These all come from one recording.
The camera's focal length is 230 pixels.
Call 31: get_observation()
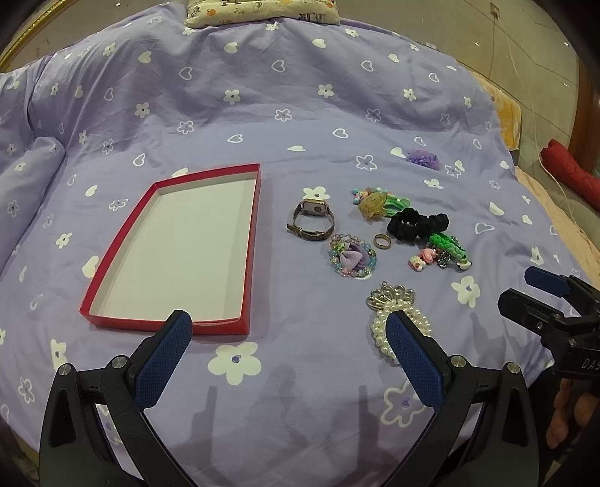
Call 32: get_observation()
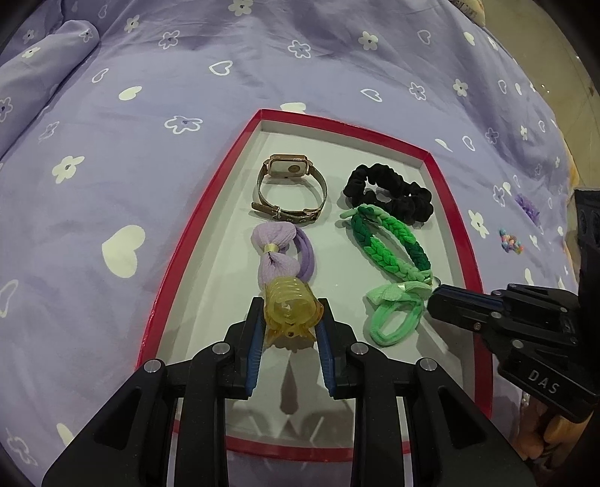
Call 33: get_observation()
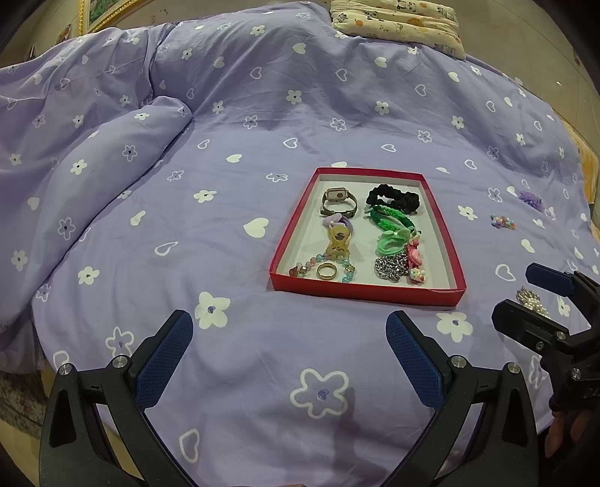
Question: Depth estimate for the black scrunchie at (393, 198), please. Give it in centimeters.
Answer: 34.9 centimeters

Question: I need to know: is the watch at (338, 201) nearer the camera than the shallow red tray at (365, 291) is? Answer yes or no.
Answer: No

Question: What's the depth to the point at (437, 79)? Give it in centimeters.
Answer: 43.6 centimeters

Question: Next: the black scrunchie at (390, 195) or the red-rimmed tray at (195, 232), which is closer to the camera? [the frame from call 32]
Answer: The red-rimmed tray

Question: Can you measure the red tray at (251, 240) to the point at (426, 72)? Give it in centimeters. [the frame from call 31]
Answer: 74.0 centimeters

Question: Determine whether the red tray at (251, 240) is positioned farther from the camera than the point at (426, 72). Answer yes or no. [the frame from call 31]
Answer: No

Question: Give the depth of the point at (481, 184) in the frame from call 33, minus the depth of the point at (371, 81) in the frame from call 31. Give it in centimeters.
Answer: -9.5 centimeters

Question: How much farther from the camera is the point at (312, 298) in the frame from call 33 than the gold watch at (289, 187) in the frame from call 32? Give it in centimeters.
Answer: 3.2 centimeters

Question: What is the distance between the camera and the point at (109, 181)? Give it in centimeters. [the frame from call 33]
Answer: 39.4 centimeters

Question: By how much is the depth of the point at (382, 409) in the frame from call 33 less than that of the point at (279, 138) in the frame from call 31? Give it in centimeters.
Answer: 33.8 centimeters

